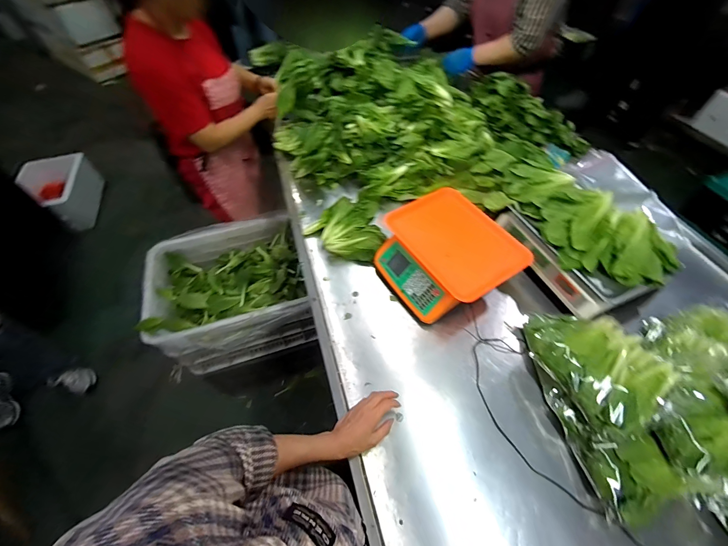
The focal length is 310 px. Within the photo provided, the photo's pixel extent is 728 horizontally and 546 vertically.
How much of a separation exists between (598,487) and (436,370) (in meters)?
0.317

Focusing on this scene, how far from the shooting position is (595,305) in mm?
657

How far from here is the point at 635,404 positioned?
19.76 inches

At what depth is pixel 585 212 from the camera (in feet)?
2.295

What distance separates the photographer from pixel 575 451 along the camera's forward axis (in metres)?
0.549

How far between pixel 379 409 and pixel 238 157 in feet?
3.352

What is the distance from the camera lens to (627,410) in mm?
500

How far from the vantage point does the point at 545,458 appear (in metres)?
0.571

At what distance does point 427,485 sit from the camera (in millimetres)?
540

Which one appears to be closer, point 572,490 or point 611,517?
point 611,517

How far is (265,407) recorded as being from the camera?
1313 mm

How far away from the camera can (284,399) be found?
134.2 cm

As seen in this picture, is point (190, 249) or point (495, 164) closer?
point (495, 164)

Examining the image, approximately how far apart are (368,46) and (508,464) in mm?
1497

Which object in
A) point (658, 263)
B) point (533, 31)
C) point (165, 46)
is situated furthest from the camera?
point (533, 31)

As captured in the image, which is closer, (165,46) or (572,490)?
(572,490)

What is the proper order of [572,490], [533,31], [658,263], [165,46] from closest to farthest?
1. [572,490]
2. [658,263]
3. [165,46]
4. [533,31]

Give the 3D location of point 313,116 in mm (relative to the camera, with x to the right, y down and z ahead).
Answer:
(-184, -566, 1108)

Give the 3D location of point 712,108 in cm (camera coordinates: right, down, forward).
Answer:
(207.7, -97.9, 182.8)

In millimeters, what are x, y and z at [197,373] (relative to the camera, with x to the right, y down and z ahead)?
(-587, 352, 1080)

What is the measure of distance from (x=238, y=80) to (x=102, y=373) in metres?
1.254

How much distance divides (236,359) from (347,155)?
0.812 metres

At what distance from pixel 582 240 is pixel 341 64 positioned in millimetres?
1168
